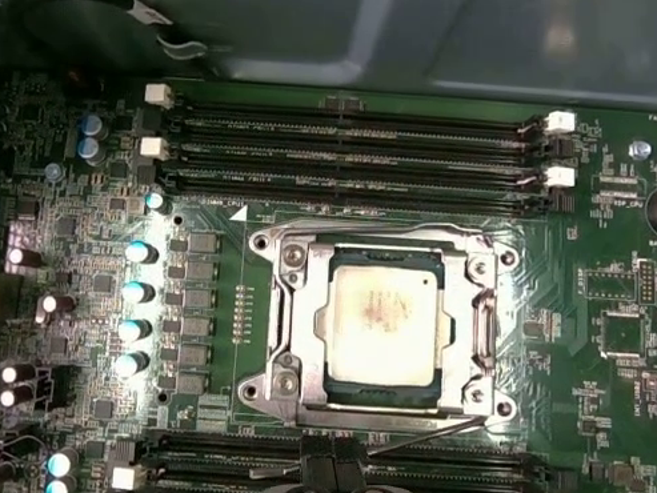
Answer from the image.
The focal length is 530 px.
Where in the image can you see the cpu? (385, 316)
